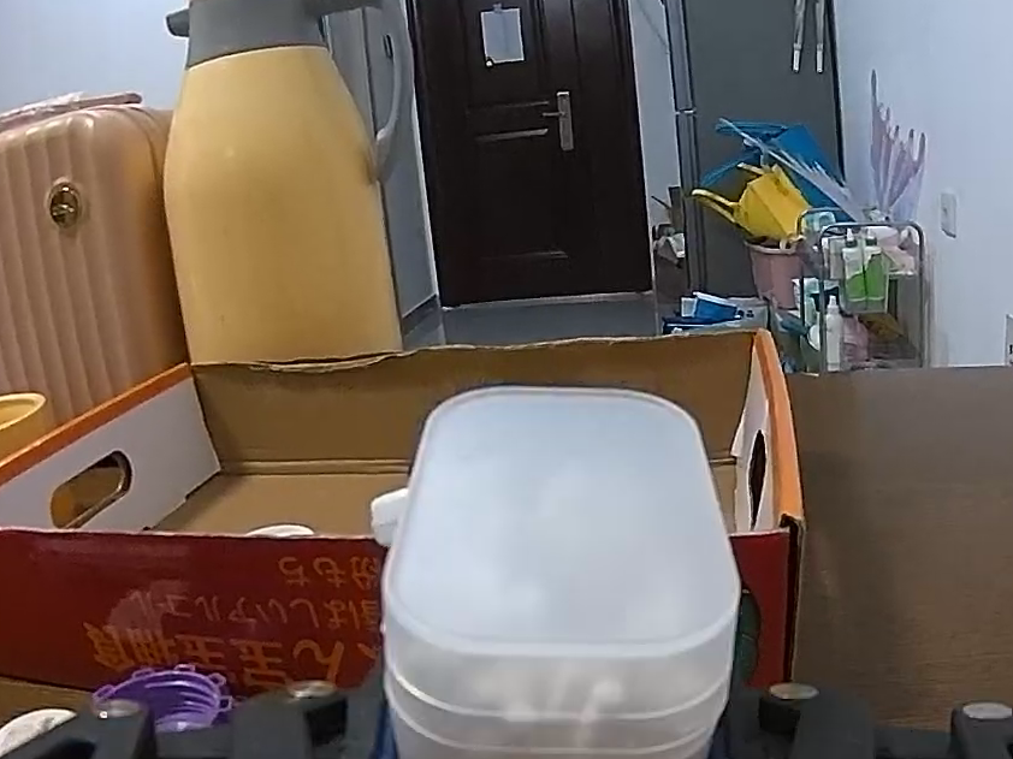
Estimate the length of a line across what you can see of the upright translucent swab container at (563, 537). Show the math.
Physical size ≈ 3.7 cm
Opposite edges: (383, 645), (734, 637)
Size in the image = √((734 − 383)² + (645 − 637)²) = 351 px
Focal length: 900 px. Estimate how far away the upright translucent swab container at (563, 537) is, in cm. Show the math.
Depth = focal length × physical size / size in the image = 900 × 3.7 / 351 = 9.5 cm
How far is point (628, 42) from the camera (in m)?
4.246
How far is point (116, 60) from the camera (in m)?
2.495
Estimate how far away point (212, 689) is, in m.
0.261
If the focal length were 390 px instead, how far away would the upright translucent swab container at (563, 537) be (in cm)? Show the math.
Depth = focal length × physical size / size in the image = 390 × 3.7 / 351 = 4.1 cm
